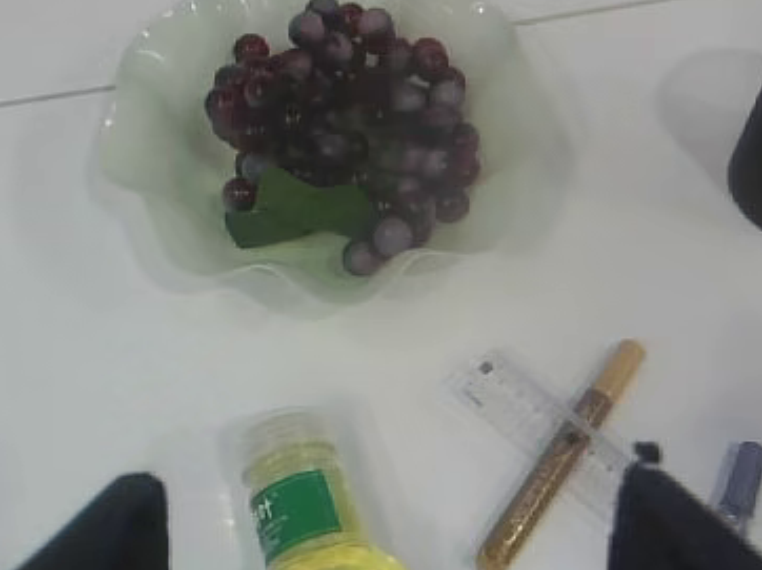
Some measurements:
Input: Where does the grape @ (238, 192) lie, in centimetres, relative to the point between the gripper's closed fingertips? Use camera axes x right, y forward, z up.
Output: (-6.6, 38.0, 6.9)
